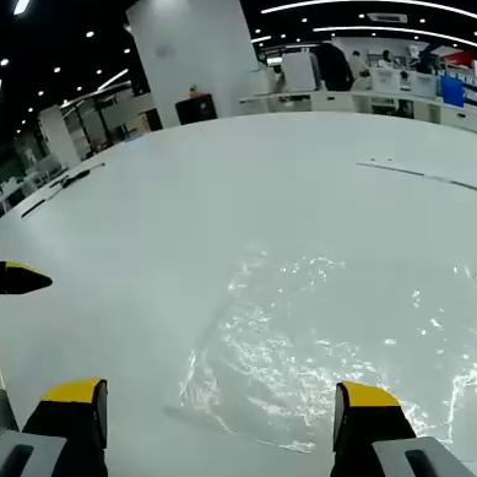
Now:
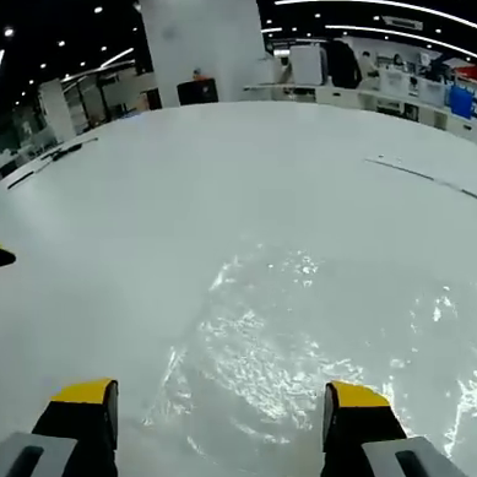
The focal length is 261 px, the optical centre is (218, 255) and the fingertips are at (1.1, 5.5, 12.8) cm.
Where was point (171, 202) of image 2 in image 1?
[180, 220]
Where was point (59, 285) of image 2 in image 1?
[84, 302]
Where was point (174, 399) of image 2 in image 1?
[202, 386]
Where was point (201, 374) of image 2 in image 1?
[222, 365]
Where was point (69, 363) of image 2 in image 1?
[95, 370]
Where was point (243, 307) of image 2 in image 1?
[254, 307]
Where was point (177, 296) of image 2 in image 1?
[194, 303]
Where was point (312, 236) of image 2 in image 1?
[313, 240]
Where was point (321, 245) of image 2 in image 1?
[323, 248]
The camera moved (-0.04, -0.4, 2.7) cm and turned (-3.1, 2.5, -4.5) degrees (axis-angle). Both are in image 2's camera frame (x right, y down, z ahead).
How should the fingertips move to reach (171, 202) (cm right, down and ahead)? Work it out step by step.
Match in image 1: (180, 220)
Lens distortion: small
Corrected for the turn = (180, 220) rotated by (3.1, -2.5, 4.5) degrees = (171, 202)
Parallax in x = 171 - 171 = 0 px, too small to triangulate
Estimated depth ≈ 33.3 cm
Right of the camera ≈ -6.2 cm
Down from the camera ≈ -6.9 cm
Offset = (right, down, depth) - fingertips = (-6.2, -6.9, 33.3) - (1.1, 5.5, 12.8) = (-7.3, -12.4, 20.5) cm
If I closed now, would that point be between the fingertips? no
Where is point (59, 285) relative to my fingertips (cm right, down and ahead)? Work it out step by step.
Match in image 1: (84, 302)
Lens distortion: too large to triangulate
Estimated depth ≈ 23.4 cm
Right of the camera ≈ -16.6 cm
Down from the camera ≈ 3.1 cm
Offset = (right, down, depth) - fingertips = (-16.6, 3.1, 23.4) - (1.1, 5.5, 12.8) = (-17.7, -2.4, 10.6) cm
If I closed now, would that point be between the fingertips? no
